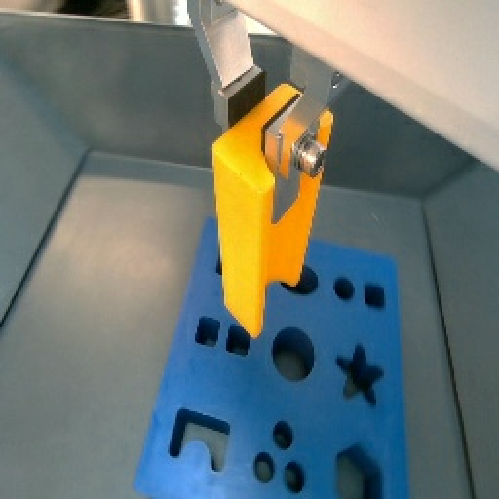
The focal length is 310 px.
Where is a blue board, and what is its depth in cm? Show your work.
Pixel: (312, 406)
Endpoints: (168, 359), (400, 359)
Apparent size = 400 − 168 = 232 px
True size ≈ 23.3 cm
Distance from the camera = focal length × true size ÷ apparent size = 310 × 23.3 ÷ 232 = 31.1 cm
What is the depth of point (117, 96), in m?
0.441
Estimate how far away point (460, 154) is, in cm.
39.5
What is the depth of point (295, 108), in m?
0.109
